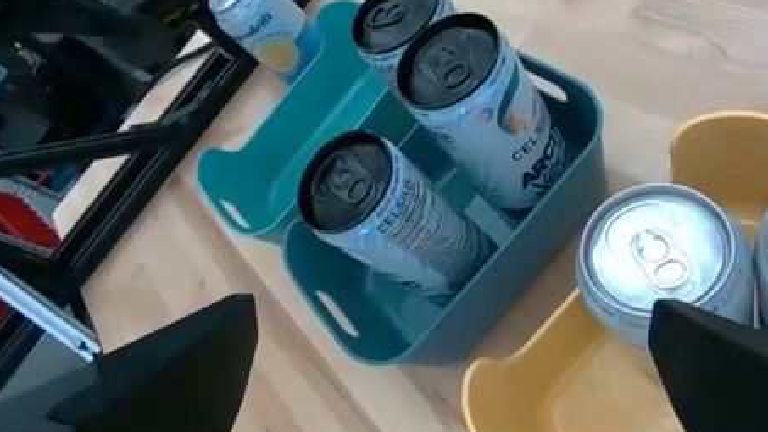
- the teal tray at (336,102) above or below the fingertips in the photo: Above.
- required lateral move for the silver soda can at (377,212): Left.
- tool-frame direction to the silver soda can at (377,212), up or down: Down.
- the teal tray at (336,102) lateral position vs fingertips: 3 in to the left.
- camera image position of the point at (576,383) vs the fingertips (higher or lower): Lower.
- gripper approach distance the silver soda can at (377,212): 5 in.
